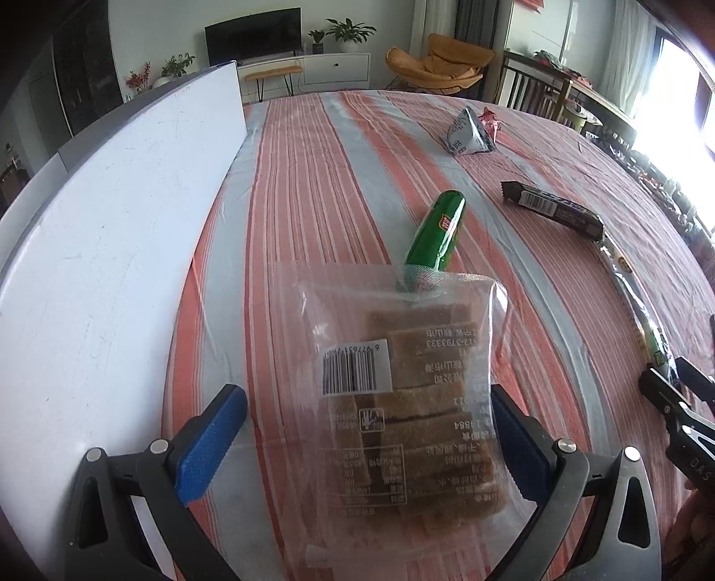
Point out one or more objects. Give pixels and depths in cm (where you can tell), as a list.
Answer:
- white board (111, 246)
- green sausage stick (435, 236): 13.7 cm

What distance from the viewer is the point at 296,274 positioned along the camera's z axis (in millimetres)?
147

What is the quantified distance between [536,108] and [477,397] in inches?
88.16

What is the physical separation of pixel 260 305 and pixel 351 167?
0.473ft

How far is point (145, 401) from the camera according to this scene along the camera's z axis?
8.9 centimetres

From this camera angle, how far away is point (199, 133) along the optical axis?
14.2 centimetres

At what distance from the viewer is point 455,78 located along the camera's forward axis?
3.975ft

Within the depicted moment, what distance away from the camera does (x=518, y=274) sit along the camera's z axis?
6.05 inches

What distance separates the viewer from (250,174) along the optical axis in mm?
205

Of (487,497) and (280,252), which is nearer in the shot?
(487,497)

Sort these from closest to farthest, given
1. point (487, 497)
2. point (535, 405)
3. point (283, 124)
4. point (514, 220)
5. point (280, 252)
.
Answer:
point (487, 497) < point (535, 405) < point (280, 252) < point (514, 220) < point (283, 124)

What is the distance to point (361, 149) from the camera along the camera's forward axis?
231 millimetres

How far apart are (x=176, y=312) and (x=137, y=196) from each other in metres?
0.067

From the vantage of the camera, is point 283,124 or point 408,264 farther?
point 283,124

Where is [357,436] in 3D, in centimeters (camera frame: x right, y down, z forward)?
(-0.1, 4.2, 8.2)

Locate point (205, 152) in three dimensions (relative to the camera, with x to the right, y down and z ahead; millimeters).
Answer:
(-116, -116, 158)

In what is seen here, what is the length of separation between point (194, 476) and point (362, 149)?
0.269 meters

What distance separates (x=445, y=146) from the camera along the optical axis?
0.247 metres
